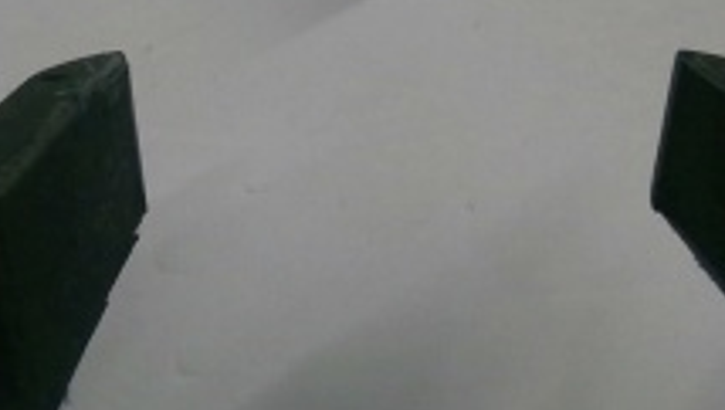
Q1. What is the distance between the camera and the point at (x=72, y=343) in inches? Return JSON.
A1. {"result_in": 3.4}

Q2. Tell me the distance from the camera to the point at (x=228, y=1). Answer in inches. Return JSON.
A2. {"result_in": 7.5}

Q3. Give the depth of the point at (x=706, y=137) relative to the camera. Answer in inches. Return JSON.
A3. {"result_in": 3.8}

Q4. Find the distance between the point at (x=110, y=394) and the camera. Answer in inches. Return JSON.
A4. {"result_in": 4.9}

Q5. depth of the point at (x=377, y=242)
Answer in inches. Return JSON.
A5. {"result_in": 5.8}

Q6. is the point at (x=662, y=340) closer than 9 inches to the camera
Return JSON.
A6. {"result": true}

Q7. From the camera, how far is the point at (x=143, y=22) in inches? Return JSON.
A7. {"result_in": 7.2}

